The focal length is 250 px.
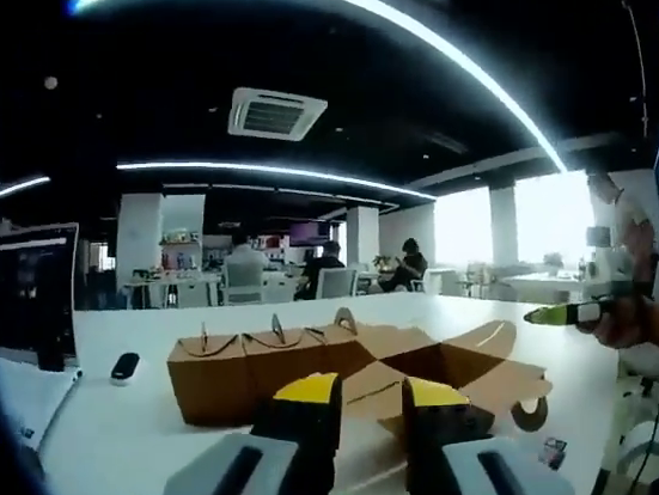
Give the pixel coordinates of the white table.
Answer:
(108,434)

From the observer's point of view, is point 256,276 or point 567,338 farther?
point 256,276

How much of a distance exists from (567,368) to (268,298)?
115.54 inches

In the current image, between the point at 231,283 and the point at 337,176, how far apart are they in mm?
2618

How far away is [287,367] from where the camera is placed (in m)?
0.271

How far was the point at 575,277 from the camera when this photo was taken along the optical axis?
1.545m

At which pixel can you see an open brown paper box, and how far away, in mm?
(449,366), 249 mm

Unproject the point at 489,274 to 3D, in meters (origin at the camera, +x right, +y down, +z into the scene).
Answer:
(2.746, 0.438, 3.700)

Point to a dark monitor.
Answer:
(30,303)

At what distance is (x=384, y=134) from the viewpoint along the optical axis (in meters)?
3.057

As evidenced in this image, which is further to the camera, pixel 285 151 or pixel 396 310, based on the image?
pixel 285 151

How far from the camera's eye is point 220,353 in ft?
0.816

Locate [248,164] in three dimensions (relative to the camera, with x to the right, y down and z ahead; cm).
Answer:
(-127.7, -127.6, 360.6)

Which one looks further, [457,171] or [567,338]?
[457,171]

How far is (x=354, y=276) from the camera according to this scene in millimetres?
2484

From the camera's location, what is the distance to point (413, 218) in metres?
5.384

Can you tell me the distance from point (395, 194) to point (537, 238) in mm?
3032

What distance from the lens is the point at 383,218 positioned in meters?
6.109

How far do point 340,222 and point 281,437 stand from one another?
5.879 m

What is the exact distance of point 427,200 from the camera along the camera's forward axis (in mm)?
5054
